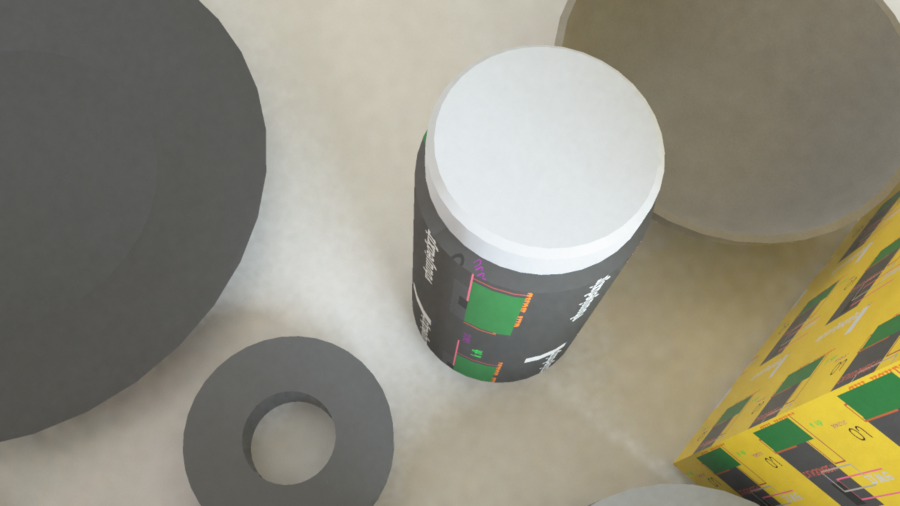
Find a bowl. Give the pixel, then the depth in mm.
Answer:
[758, 107], 377 mm

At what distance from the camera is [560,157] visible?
219 millimetres

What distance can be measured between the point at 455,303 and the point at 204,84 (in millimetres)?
163

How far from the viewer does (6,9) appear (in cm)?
36.9

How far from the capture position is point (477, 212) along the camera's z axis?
212 millimetres

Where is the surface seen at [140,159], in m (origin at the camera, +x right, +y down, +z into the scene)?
(-0.124, -0.038, 0.355)

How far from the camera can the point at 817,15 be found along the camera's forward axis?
14.40 inches

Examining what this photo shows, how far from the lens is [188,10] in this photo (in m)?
0.363

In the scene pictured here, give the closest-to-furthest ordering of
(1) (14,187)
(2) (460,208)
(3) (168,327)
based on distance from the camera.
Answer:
(2) (460,208)
(3) (168,327)
(1) (14,187)

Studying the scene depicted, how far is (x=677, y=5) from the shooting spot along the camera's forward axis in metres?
0.377

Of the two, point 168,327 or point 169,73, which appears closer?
point 168,327

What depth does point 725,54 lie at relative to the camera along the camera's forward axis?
15.12 inches

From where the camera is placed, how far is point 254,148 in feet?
1.121

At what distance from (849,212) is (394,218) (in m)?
0.170

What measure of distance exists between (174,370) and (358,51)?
154 mm

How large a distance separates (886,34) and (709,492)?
0.196 m

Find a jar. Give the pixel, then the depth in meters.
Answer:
[527,206], 0.214 meters

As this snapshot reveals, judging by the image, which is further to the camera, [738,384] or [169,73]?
[169,73]

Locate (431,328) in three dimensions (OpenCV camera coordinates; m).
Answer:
(-0.006, 0.026, 0.305)
